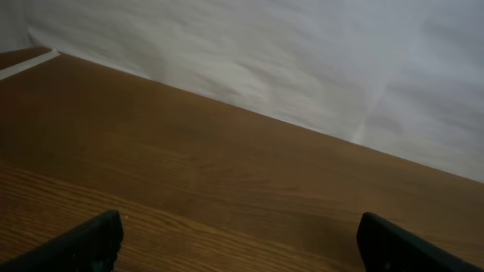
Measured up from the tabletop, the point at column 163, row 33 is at 13 cm.
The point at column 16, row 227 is 0 cm above the tabletop.
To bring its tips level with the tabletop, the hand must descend 17 cm.
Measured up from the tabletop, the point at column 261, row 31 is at 19 cm.
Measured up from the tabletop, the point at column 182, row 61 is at 7 cm.
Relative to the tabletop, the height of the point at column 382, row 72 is 19 cm.
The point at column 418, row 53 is 25 cm above the tabletop.
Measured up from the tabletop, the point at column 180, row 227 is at 0 cm.
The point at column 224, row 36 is 16 cm above the tabletop.
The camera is 25 cm above the tabletop.
